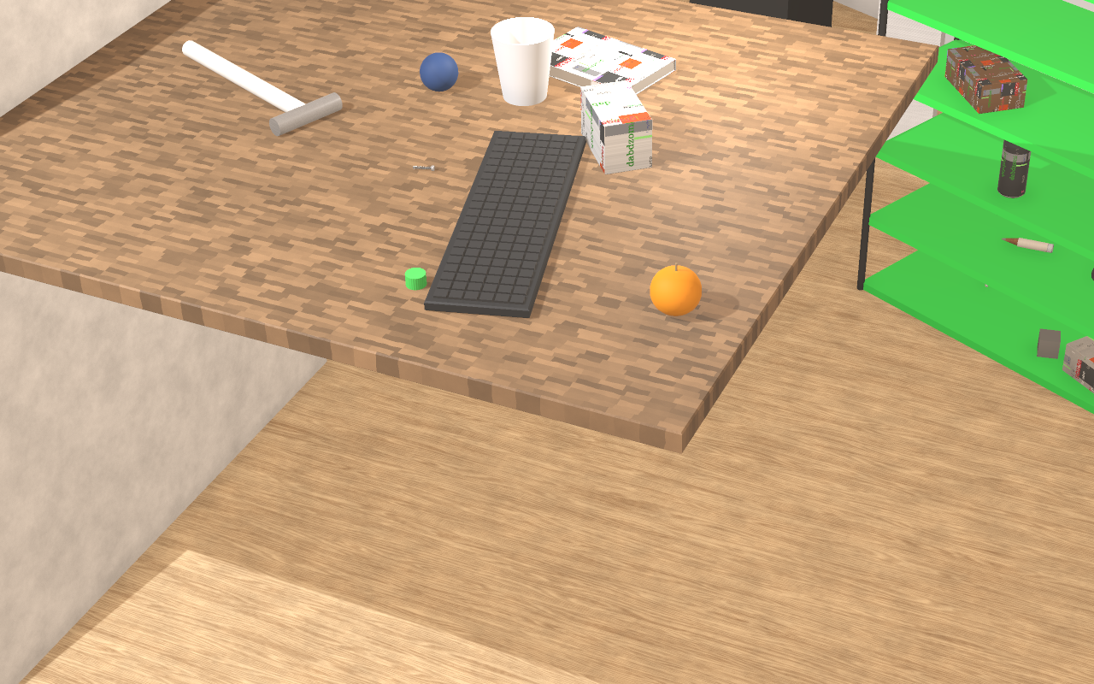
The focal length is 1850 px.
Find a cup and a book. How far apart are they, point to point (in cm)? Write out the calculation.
Cup: at (523, 58), depth ≈ 261.7 cm
Book: at (606, 61), depth ≈ 274.1 cm
Difference in the image plane ≈ 12.2 cm
Depth difference = 274.1 - 261.7 = 12.4 cm
Straight-line distance = √(difference in the image plane² + depth difference²) = √(12.2² + 12.4²) = 17.4 cm
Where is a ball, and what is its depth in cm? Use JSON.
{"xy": [438, 72], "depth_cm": 267.7}
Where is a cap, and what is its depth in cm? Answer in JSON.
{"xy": [415, 279], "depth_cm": 227.6}
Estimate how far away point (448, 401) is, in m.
3.652
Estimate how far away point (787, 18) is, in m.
4.496
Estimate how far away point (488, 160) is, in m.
2.512
